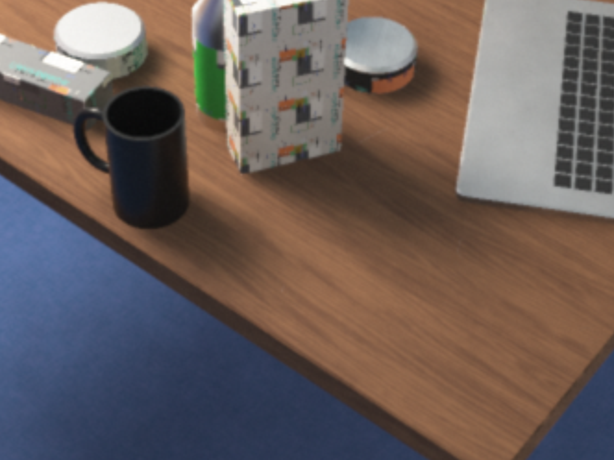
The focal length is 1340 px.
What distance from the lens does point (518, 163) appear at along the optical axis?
1.223 m

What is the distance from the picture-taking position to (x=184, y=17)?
4.510 ft

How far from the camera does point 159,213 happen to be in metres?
1.165

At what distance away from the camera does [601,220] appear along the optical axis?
3.893 feet

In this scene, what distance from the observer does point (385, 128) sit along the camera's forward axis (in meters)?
1.269

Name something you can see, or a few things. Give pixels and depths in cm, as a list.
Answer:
- mug (141,163): 111.8 cm

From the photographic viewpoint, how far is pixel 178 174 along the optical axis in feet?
3.764

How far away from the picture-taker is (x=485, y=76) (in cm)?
130.5

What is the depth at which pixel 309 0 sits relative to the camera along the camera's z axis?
3.621ft
